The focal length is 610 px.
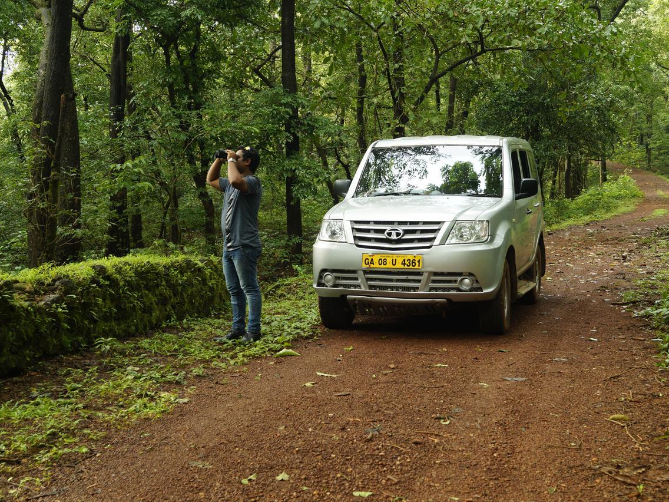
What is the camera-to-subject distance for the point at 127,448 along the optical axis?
12.4ft

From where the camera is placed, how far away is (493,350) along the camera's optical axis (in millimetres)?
6037

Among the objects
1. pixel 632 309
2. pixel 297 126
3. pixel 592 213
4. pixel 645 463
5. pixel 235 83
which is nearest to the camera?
pixel 645 463

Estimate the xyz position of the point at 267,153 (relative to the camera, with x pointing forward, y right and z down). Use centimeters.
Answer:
(1406, -152, -222)

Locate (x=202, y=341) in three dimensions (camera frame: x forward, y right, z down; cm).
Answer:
(672, -144, 98)

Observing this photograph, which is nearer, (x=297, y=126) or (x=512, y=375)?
(x=512, y=375)

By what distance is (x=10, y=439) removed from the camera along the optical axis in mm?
3801

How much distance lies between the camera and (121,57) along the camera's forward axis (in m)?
15.9

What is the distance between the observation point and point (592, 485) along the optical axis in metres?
3.05

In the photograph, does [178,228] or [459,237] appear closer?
[459,237]

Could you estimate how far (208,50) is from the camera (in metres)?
15.7

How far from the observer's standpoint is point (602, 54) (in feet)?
41.5

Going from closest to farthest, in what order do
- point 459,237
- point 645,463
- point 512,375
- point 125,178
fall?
point 645,463
point 512,375
point 459,237
point 125,178

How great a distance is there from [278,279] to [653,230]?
38.2ft

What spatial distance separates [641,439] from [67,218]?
865 cm

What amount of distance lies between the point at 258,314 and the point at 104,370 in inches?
68.1

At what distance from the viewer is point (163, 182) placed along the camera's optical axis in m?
11.5

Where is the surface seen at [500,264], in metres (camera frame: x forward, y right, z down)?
(6.27, 1.70, 0.14)

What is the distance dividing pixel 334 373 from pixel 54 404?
2.19 m

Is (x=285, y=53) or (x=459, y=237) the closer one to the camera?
(x=459, y=237)

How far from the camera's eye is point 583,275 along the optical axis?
1150cm

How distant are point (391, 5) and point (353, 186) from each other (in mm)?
6536

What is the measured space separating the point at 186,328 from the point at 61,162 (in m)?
5.07
